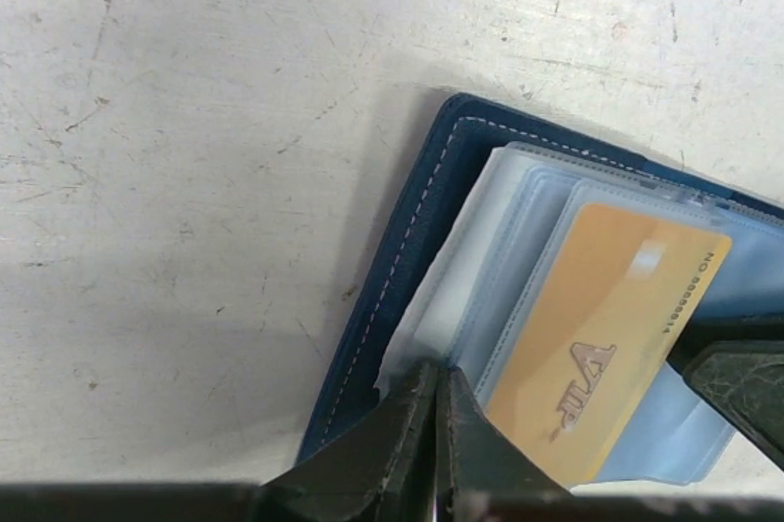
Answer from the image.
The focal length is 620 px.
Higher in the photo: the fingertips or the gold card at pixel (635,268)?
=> In the photo, the gold card at pixel (635,268) appears higher than the fingertips.
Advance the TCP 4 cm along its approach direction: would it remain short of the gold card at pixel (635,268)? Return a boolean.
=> False
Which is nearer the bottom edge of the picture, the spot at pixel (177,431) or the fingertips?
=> The spot at pixel (177,431) is nearer the bottom of the picture than the fingertips.
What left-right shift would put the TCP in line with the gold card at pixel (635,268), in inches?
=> Approximately 1.9 in right.
